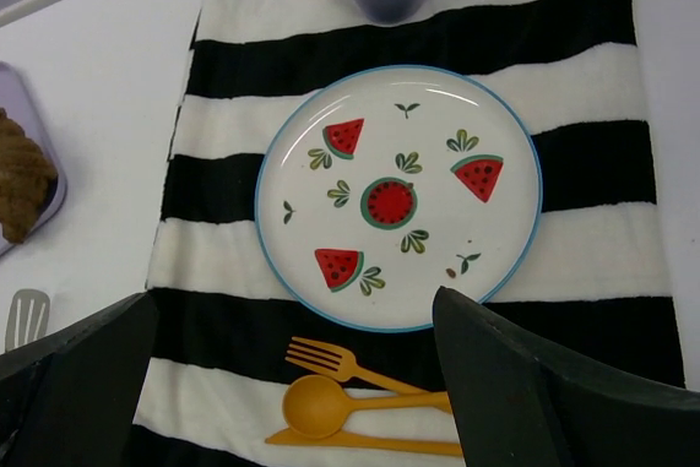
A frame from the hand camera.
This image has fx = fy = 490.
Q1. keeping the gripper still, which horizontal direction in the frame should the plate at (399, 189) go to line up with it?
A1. left

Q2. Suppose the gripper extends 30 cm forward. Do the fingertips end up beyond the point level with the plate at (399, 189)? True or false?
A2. true

